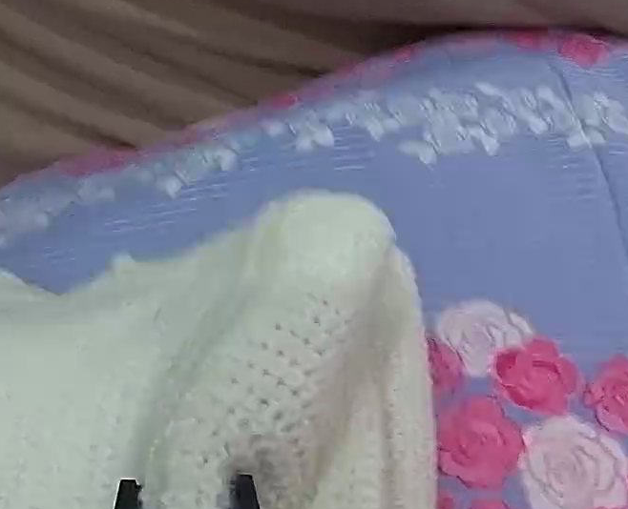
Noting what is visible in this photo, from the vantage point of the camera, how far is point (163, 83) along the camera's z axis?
1.598 ft

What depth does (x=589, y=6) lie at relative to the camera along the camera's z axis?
1.118 ft

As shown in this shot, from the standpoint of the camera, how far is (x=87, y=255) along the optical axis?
0.330 m

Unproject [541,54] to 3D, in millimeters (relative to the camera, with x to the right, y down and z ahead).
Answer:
(152, -132, 349)

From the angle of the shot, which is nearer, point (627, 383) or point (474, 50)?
point (627, 383)

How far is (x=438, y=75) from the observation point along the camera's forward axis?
34.7cm

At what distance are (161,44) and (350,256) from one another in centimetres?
36.5

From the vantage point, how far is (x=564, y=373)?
0.635 feet

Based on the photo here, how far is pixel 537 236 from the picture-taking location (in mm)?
244

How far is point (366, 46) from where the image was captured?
17.57 inches

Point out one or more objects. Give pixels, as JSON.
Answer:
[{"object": "knitted garment", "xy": [182, 381]}]

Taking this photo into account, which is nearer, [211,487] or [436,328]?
[211,487]

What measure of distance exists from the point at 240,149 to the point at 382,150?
0.085 metres

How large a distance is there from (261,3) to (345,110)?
0.479ft

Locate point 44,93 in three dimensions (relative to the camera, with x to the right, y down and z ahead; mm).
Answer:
(-244, -160, 500)

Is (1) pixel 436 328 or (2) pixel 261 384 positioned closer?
(2) pixel 261 384

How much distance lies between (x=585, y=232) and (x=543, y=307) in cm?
4.6

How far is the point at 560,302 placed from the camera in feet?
0.711
